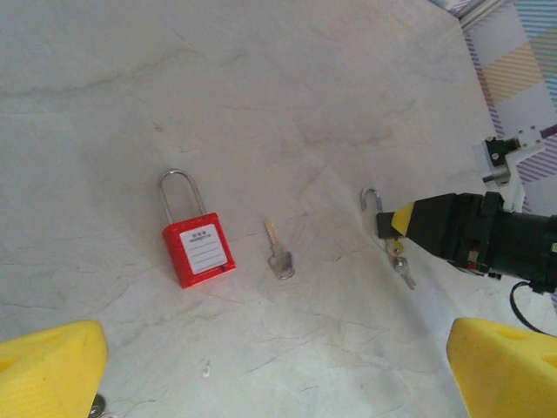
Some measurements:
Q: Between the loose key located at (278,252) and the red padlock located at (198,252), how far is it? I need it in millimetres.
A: 82mm.
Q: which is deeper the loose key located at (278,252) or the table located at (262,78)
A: The table.
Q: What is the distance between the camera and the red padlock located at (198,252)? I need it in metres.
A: 0.240m.
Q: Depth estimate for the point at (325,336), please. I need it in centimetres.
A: 29.9cm.
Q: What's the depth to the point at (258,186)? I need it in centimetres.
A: 30.8cm.
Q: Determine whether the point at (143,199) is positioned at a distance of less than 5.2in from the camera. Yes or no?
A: No.
